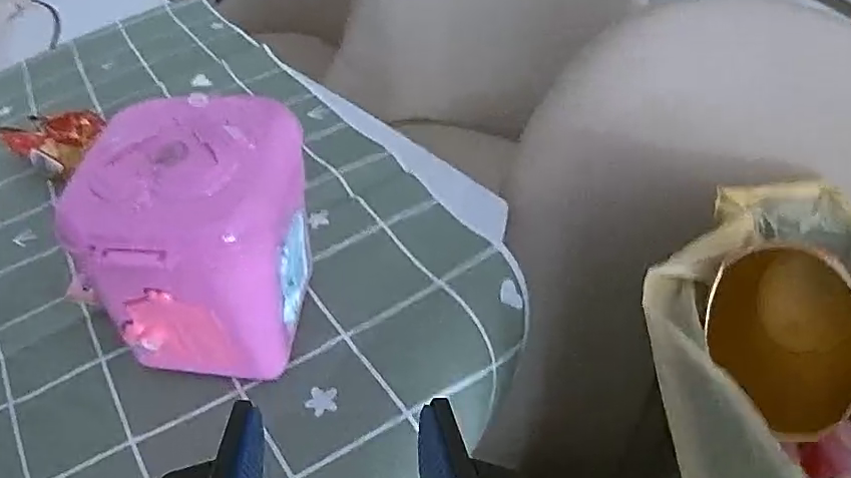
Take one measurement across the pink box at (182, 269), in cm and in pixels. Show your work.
True span ≈ 11.1 cm
Opposite edges: (182, 95), (182, 372)
Span in the image = 372 − 95 = 277 px
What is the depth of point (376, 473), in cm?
21.9
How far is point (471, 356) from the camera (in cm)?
25.2
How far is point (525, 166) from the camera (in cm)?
32.0
